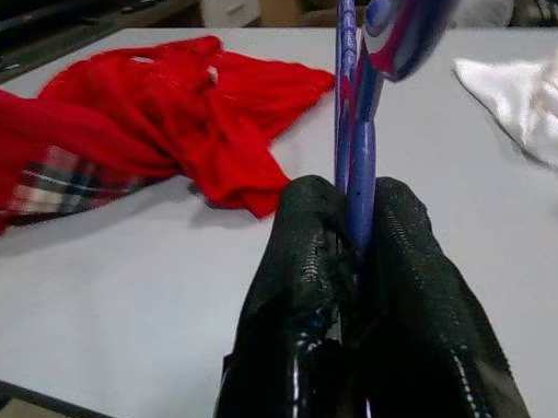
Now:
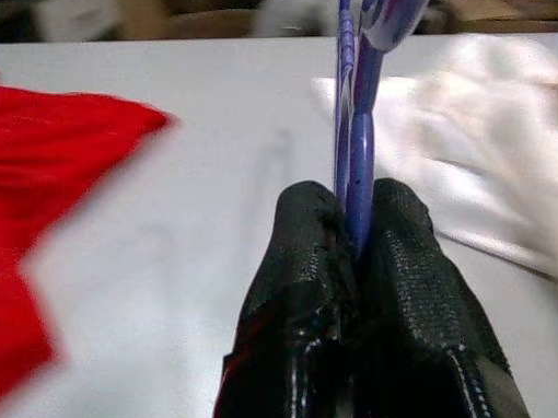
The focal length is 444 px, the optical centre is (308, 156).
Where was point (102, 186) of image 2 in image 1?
[299, 120]
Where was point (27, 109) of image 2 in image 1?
[249, 68]
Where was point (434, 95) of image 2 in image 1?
[548, 72]
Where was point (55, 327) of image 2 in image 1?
hidden
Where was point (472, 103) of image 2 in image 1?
out of view
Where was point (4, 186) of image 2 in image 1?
[253, 109]
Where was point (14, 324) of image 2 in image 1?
[277, 176]
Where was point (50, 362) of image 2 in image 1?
hidden
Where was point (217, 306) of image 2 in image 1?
hidden
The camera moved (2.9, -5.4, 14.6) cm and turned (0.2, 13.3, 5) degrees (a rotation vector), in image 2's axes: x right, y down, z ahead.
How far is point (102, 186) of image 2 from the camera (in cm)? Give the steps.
Same point in image 1: (299, 120)
Lens distortion: small
Corrected for the turn = (299, 120) rotated by (-0.2, -13.3, -5) degrees = (190, 126)
Shift in x = 190 - 102 = 88 px
Pixels from centre = 190 - 308 = -118 px
Depth = (focal length · move right - pixels from centre · move ahead) / shift = (444 · 2.9 - (-118) · 14.6) / 88 = (1287.6 - (-1722.8)) / 88 = 3010.4 / 88 = 34.2 cm
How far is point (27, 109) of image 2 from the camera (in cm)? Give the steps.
Same point in image 1: (249, 68)
Lens distortion: small
Corrected for the turn = (249, 68) rotated by (-0.2, -13.3, -5) degrees = (131, 75)
Shift in x = 131 - 27 = 104 px
Pixels from centre = 131 - 308 = -177 px
Depth = (focal length · move right - pixels from centre · move ahead) / shift = (444 · 2.9 - (-177) · 14.6) / 104 = (1287.6 - (-2584.2)) / 104 = 3871.8 / 104 = 37.2 cm
